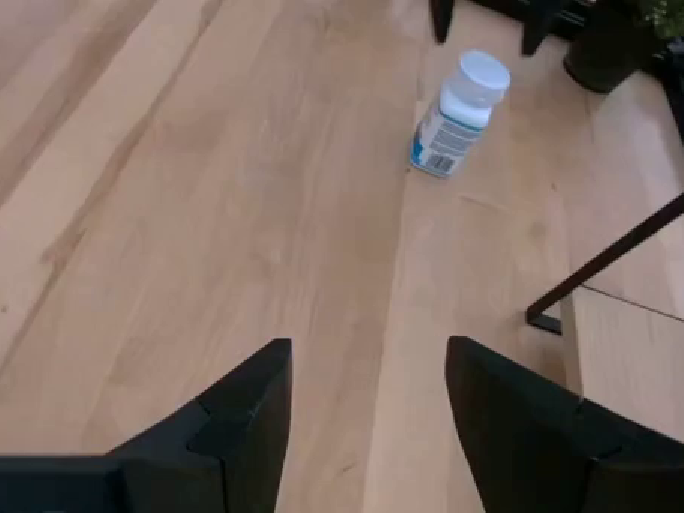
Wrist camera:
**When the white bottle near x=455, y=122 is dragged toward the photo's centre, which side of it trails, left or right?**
Right.

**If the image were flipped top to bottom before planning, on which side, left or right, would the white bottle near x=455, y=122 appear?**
Right.

